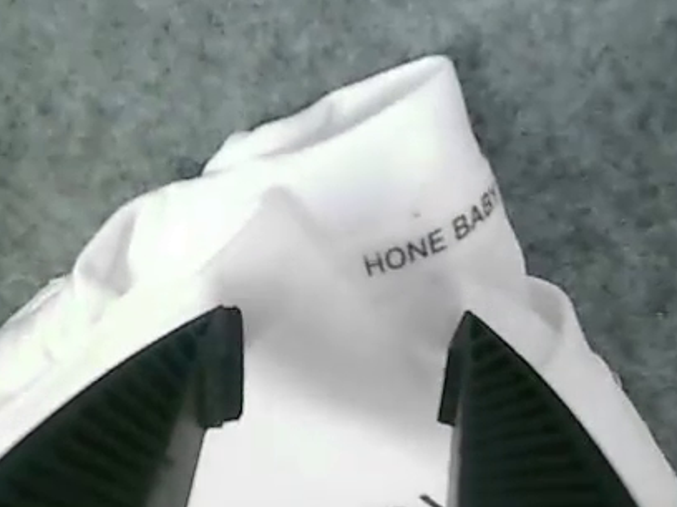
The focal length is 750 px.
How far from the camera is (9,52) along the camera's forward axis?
4.98 inches

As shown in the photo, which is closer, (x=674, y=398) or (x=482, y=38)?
(x=482, y=38)

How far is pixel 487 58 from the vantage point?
0.133 m

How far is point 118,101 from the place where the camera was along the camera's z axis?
5.17 inches

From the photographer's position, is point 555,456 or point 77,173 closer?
point 555,456

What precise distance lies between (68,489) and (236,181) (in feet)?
0.193

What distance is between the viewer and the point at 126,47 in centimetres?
12.8

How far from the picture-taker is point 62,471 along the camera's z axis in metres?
0.090

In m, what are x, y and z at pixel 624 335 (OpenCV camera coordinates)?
(0.058, 0.017, 0.158)

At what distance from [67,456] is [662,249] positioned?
0.381 feet

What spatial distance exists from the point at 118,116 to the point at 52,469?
2.62 inches

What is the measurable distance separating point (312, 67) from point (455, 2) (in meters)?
0.027

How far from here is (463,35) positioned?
13.1 cm

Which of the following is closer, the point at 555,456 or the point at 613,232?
the point at 555,456

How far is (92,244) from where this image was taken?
0.137 meters

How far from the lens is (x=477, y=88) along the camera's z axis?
135 millimetres

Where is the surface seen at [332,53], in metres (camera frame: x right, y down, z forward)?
(-0.001, -0.035, 0.131)

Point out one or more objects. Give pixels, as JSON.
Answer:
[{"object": "white shirt", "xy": [311, 226]}]
